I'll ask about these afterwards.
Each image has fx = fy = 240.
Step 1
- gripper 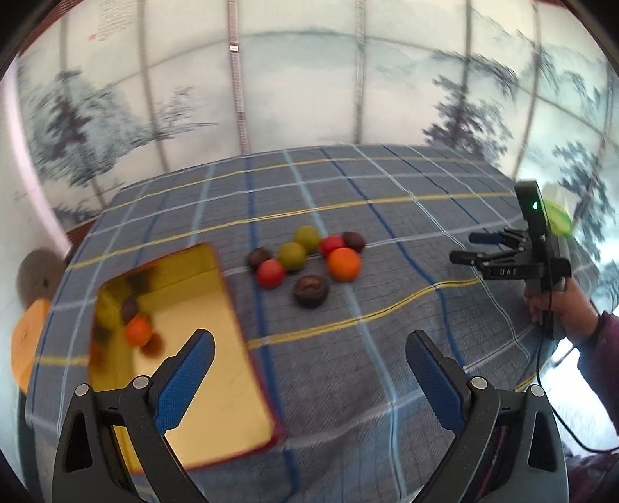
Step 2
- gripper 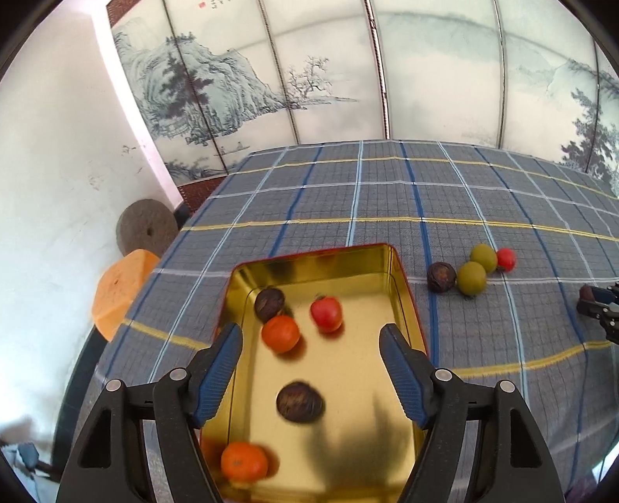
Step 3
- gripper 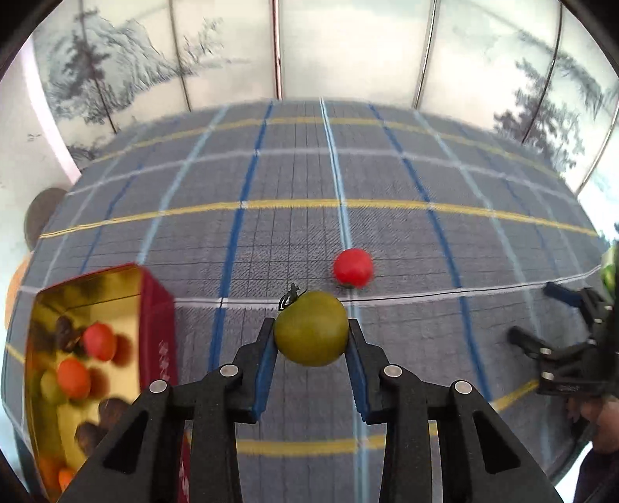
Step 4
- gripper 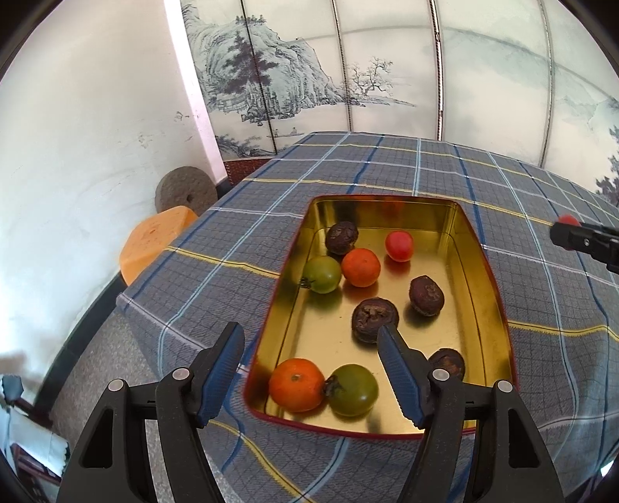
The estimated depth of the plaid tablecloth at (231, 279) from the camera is 26.2 centimetres.
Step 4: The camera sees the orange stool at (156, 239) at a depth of 68.5 centimetres.
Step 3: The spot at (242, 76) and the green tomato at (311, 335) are 93.3 centimetres apart.
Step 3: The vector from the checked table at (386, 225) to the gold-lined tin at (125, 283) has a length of 24.9 centimetres.
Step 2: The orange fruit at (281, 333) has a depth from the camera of 21.0 centimetres.
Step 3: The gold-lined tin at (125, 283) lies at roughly 15.7 centimetres from the camera.
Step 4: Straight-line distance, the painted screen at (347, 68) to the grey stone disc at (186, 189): 121.7 centimetres.
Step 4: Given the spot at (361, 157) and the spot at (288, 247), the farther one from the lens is the spot at (361, 157).
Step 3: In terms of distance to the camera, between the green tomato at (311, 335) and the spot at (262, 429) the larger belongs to the spot at (262, 429).
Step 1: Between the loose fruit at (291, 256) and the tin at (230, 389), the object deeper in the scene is the loose fruit.
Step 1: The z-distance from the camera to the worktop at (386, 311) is 25.9 centimetres.
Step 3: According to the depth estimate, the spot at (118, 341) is 15.2 centimetres from the camera.
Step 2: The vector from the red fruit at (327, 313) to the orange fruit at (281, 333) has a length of 4.7 centimetres.
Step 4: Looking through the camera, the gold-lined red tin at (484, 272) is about 17.0 centimetres away.
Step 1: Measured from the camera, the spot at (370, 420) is 15.3 centimetres away.
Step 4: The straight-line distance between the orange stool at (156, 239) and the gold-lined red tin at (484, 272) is 84.1 centimetres.
